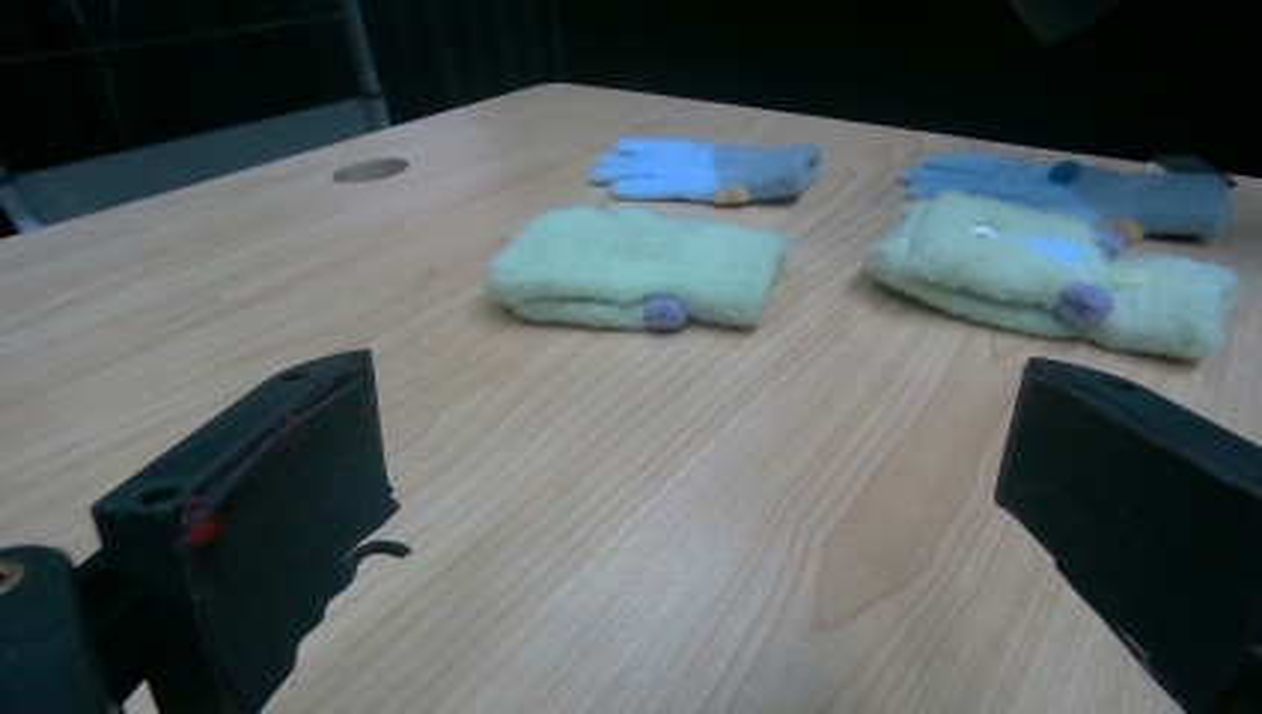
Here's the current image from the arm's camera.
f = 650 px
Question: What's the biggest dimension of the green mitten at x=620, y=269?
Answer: about 10.8 cm

